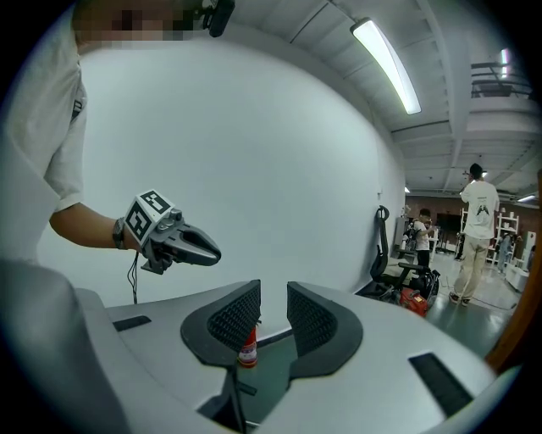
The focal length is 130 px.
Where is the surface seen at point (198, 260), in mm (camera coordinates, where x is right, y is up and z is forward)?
(-129, -75, 203)

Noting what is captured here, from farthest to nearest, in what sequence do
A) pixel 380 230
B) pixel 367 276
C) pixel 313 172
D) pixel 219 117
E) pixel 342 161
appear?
1. pixel 367 276
2. pixel 380 230
3. pixel 342 161
4. pixel 313 172
5. pixel 219 117

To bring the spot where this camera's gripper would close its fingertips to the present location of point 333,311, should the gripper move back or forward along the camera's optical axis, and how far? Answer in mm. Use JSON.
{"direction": "back", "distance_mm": 45}

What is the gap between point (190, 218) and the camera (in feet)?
1.675

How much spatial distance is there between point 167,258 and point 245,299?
0.208 m

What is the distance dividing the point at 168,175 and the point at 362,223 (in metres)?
1.566

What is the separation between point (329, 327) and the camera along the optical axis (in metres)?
0.060

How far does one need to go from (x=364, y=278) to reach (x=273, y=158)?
1.800m

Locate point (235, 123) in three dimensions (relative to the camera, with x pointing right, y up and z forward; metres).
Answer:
(-0.178, 0.481, 0.545)

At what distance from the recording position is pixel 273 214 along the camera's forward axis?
0.690 metres

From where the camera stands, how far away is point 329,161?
84.4cm

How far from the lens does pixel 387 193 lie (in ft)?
4.795

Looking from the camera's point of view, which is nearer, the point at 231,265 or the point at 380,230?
the point at 231,265

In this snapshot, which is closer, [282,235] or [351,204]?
[282,235]

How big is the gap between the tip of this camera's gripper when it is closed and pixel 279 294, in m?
0.805

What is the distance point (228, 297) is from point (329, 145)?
1082mm

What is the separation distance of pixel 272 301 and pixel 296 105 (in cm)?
131.2

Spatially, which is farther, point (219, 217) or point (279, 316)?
point (279, 316)

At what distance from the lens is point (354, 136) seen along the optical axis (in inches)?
38.91

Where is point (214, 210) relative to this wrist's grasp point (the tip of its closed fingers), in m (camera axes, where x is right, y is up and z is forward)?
(-0.251, 0.089, 0.448)

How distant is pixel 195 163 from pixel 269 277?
721mm

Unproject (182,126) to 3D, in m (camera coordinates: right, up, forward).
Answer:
(-0.407, 0.421, 0.441)

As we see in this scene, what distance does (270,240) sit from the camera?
69.7 centimetres

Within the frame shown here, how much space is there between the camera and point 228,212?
0.583 meters

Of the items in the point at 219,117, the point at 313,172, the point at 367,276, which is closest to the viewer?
the point at 219,117

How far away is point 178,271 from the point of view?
49.7 cm

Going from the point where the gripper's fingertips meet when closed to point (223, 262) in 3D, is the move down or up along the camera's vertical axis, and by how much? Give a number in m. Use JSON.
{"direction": "down", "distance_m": 0.164}
